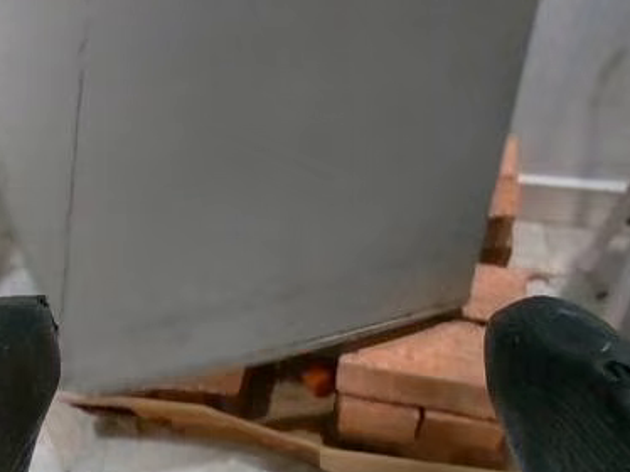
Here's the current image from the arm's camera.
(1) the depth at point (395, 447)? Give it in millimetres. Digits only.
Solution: 870
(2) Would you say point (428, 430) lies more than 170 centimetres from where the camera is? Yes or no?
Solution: No.
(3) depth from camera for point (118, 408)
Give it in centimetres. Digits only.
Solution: 92.4
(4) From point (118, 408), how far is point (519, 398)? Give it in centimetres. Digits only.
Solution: 91.2
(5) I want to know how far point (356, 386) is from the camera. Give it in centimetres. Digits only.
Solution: 82.2
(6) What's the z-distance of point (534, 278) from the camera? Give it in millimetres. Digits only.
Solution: 1156
